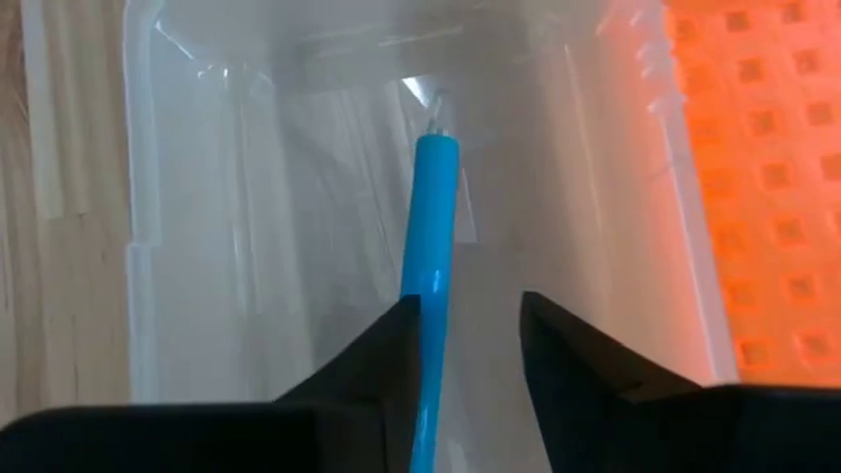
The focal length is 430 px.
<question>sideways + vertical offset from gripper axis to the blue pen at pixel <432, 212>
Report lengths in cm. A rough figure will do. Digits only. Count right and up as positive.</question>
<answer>(-1, 2)</answer>
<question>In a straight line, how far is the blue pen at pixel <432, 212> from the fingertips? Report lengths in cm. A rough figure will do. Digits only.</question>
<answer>3</answer>
